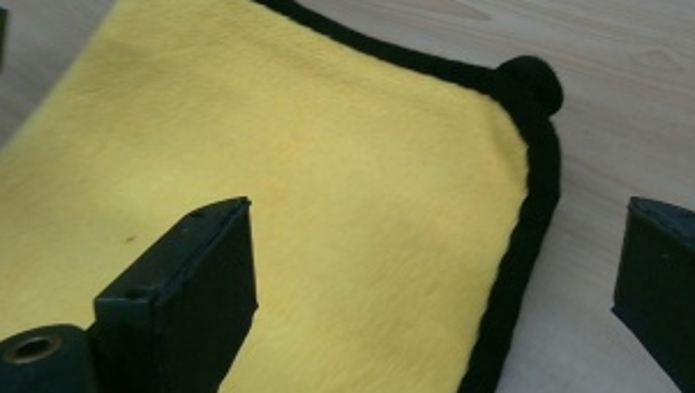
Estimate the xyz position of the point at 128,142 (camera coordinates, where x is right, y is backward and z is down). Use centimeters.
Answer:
(-9.2, -22.0, -2.3)

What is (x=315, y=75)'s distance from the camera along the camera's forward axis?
215mm

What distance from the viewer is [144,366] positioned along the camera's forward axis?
66mm

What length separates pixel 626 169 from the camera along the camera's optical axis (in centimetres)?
17.3

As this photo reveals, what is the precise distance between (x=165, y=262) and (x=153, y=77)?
17.9cm

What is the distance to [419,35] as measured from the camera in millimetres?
230

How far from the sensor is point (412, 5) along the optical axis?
241 mm

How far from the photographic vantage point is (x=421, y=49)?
225mm

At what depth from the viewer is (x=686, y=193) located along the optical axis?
0.164m

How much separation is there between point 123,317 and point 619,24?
22.5 cm

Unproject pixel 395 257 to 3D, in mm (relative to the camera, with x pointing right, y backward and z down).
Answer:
(17, -172, 21)

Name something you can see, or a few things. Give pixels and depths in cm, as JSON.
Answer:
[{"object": "cloth", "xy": [287, 149], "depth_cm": 20.3}]

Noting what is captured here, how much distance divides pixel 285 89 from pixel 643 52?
0.151 m

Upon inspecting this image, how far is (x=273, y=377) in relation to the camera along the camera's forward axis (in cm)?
16.0

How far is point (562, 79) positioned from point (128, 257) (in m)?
0.184

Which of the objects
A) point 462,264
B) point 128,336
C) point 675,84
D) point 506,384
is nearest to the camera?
point 128,336

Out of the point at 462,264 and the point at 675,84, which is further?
the point at 675,84

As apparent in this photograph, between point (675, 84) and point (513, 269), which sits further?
point (675, 84)
